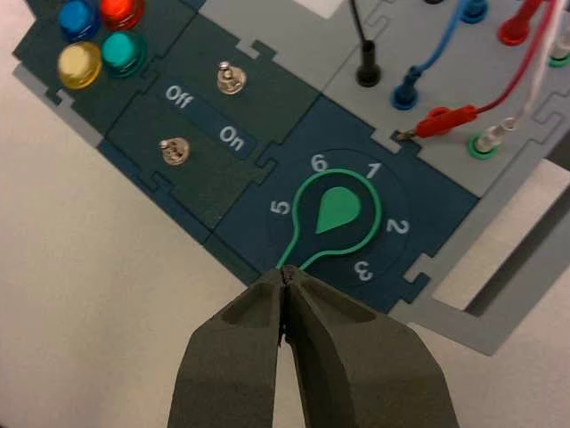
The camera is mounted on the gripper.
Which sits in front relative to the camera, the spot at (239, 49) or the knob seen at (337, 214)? knob seen at (337, 214)
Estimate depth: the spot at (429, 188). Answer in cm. 19.5
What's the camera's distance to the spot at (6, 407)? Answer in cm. 32.3
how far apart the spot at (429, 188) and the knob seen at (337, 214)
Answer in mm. 48
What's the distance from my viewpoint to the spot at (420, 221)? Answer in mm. 194
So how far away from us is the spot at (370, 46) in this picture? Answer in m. 0.182
